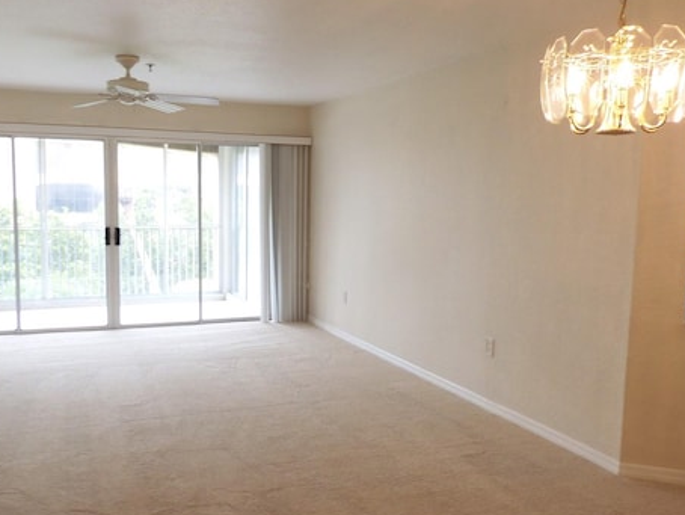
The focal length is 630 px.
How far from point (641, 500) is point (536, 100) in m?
2.30

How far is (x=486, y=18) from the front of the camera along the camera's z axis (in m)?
3.59

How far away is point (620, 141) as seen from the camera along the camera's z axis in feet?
10.9

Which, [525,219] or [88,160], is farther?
[88,160]

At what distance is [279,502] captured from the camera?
2961 mm

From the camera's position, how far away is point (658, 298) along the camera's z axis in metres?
3.25

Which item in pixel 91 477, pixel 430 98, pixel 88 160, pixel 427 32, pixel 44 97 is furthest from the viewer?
pixel 88 160

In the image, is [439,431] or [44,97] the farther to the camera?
[44,97]

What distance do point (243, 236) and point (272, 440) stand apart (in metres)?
4.66

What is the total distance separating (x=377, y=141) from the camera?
18.9ft

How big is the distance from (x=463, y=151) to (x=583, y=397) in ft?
6.25

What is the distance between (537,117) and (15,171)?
5056 mm

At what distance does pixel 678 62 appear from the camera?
2000 mm

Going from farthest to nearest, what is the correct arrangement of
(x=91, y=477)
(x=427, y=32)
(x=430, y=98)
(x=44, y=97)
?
(x=44, y=97), (x=430, y=98), (x=427, y=32), (x=91, y=477)

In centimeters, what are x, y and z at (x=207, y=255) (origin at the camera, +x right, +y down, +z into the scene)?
(-175, -2, 807)

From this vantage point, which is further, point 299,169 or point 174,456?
point 299,169

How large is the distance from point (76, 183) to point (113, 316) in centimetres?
204

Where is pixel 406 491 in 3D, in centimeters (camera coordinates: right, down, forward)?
(32, 116, 311)

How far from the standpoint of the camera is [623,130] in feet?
6.86

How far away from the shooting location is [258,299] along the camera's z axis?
788 cm

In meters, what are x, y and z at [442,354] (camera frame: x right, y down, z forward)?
(0.77, 0.75, 4.89)

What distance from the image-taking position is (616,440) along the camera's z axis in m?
3.40

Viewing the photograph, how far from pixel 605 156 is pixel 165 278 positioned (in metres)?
5.91
